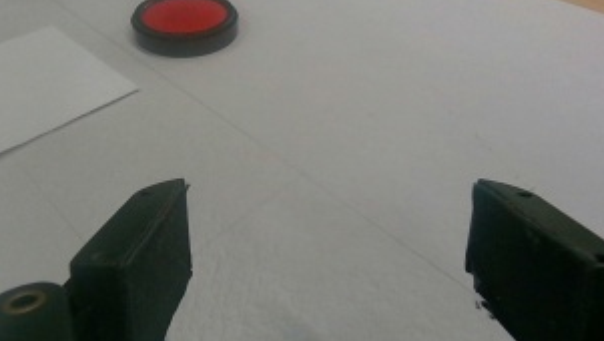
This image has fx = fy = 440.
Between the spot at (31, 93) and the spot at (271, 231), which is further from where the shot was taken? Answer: the spot at (31, 93)
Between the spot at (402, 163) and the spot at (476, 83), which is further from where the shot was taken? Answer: the spot at (476, 83)
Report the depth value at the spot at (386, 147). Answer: roughly 0.220 meters
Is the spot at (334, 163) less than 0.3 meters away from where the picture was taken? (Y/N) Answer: Y
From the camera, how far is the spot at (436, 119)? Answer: roughly 0.239 meters
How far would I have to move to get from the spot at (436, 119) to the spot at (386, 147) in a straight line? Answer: roughly 0.039 meters
